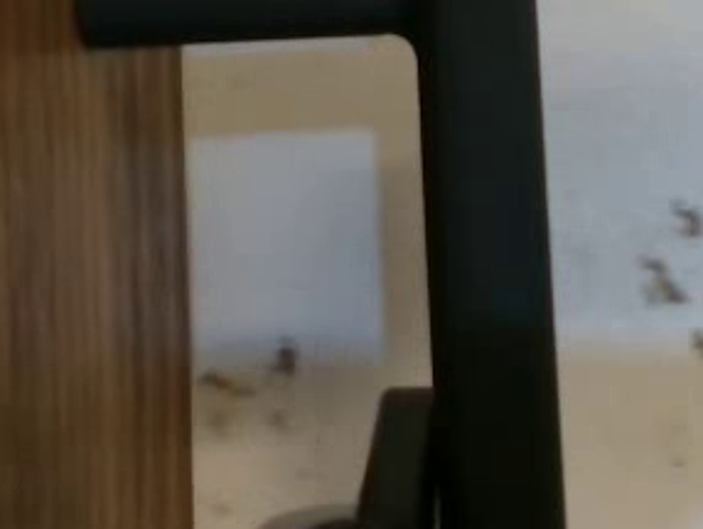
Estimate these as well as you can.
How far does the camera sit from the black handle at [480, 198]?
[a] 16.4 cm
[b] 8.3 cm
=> [a] 16.4 cm
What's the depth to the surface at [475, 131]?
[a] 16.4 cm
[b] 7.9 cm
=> [a] 16.4 cm
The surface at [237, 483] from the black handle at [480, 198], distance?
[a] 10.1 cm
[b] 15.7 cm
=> [a] 10.1 cm
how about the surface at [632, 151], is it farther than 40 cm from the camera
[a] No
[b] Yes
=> [a] No
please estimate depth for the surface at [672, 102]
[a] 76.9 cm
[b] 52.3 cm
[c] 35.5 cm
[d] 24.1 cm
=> [d] 24.1 cm
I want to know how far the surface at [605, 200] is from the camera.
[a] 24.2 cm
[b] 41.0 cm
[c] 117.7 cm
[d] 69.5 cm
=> [a] 24.2 cm
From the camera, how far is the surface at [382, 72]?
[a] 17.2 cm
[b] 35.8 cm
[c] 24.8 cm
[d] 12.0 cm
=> [c] 24.8 cm
